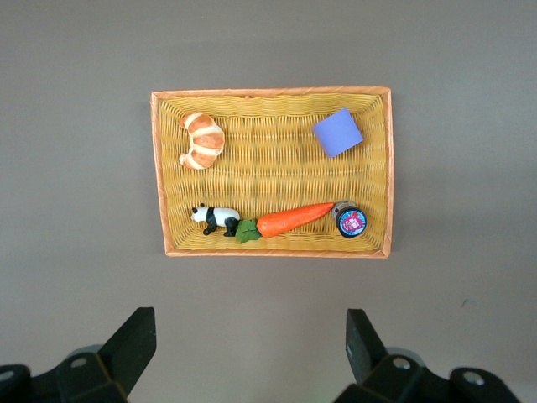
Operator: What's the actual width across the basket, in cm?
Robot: About 27.7 cm.
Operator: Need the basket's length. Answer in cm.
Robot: About 39.6 cm.
